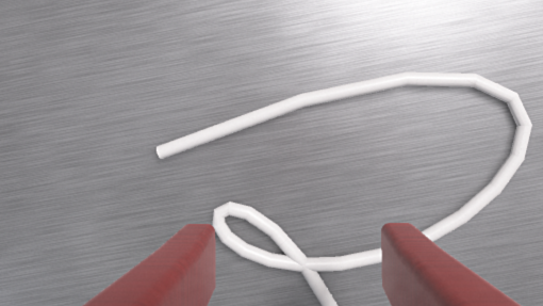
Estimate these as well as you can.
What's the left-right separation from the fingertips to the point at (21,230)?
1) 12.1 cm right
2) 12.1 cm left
2
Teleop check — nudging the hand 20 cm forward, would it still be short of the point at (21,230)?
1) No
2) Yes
1
